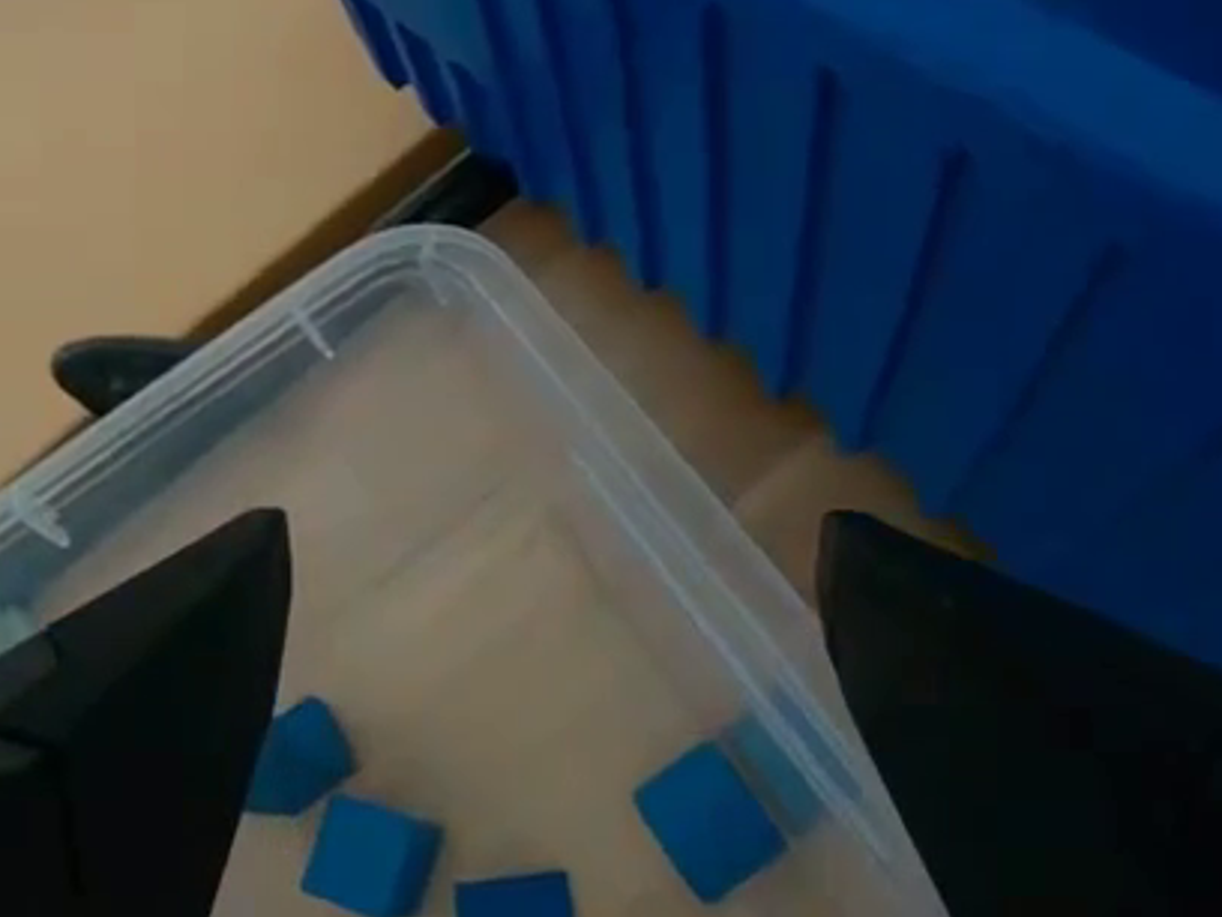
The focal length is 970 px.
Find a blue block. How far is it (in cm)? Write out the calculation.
Position in the image: (714, 828)
Endpoints: (666, 852), (749, 792)
Apparent size = √((749 - 666)² + (852 - 792)²) = 102 px
Actual size ≈ 3.1 cm
Distance = focal length · actual size / apparent size = 970 · 3.1 / 102 = 29.5 cm
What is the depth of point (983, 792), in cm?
8.0
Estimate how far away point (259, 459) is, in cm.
41.1
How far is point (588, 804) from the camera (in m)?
0.31
